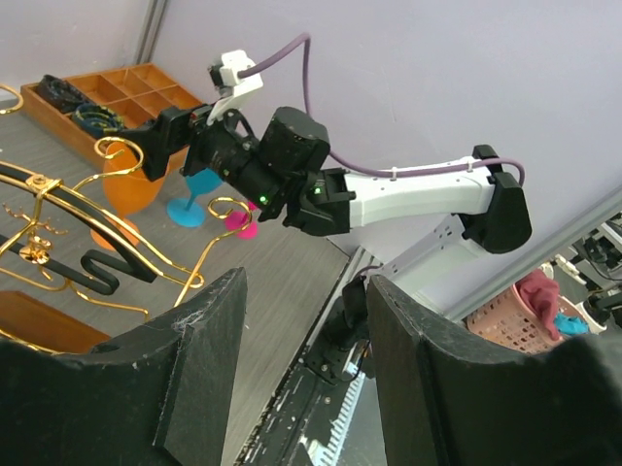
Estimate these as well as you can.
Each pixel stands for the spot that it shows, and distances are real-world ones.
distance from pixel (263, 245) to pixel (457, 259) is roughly 0.402 m
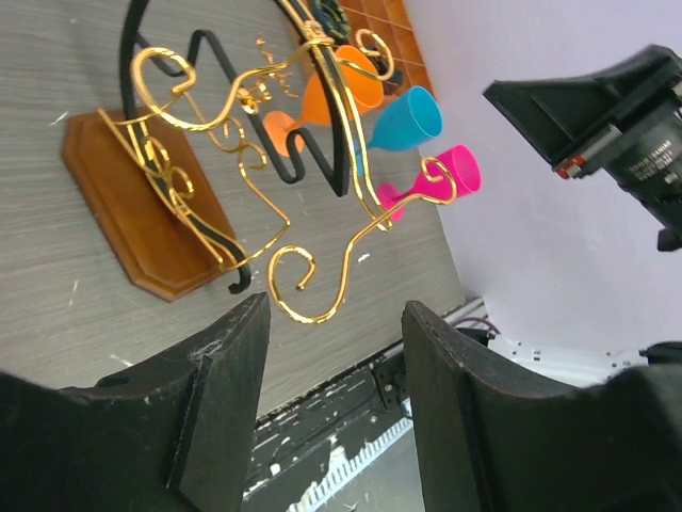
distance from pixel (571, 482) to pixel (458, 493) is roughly 0.039 m
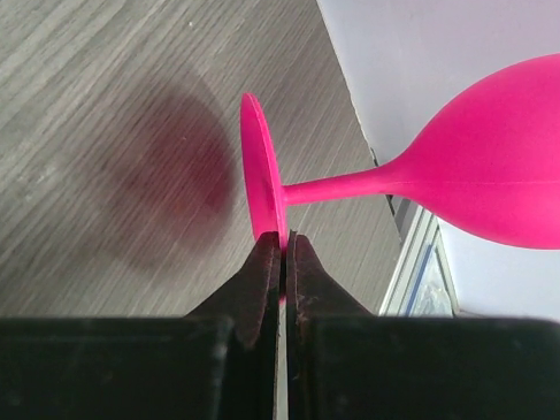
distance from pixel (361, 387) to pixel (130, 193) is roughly 0.136 m
